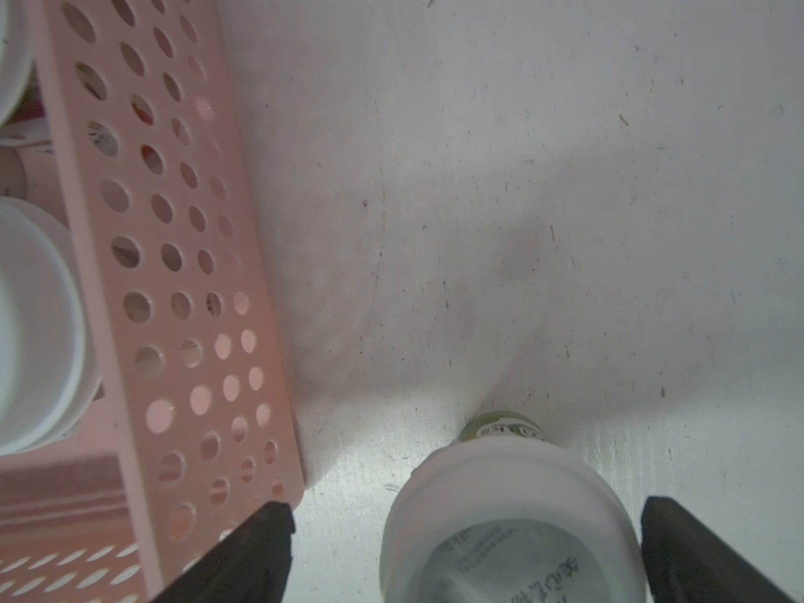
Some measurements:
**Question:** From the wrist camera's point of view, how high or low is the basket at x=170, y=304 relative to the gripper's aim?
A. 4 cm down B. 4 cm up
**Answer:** B.

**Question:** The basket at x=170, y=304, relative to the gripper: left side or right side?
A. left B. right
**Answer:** A.

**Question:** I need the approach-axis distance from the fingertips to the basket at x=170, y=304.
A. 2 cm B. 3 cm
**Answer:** B.

